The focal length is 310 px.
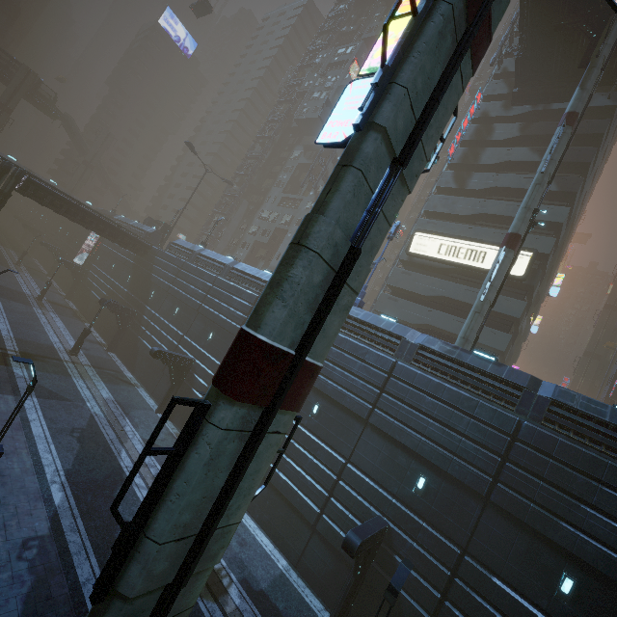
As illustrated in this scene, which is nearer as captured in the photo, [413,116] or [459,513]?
[413,116]

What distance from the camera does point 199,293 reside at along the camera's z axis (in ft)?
92.8

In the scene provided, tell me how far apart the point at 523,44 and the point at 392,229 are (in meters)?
21.9

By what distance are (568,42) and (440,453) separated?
109ft

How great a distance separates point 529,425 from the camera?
13.0 meters

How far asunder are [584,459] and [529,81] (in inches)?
1297

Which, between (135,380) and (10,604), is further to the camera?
(135,380)

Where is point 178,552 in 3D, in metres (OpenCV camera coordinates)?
(-2.24, 4.22, 5.33)

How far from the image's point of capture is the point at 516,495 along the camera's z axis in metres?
12.4

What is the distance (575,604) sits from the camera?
35.3 feet

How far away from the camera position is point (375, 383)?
16953 mm

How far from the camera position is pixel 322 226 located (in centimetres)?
550

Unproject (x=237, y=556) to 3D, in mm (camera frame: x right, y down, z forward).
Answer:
(-3377, 11831, 14703)

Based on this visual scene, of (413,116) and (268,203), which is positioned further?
(268,203)

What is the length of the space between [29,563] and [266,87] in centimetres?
8713

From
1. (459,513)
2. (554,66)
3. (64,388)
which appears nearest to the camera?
(459,513)

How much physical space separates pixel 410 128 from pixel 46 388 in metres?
25.0

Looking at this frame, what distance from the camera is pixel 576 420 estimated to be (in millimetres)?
12750

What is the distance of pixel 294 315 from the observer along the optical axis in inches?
218

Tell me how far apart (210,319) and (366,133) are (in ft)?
74.7

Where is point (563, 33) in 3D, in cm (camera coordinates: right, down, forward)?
(2001, -2159, 2420)

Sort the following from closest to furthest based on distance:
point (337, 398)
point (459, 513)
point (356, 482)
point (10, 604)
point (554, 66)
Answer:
point (10, 604) → point (459, 513) → point (356, 482) → point (337, 398) → point (554, 66)

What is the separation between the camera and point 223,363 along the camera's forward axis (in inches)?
213
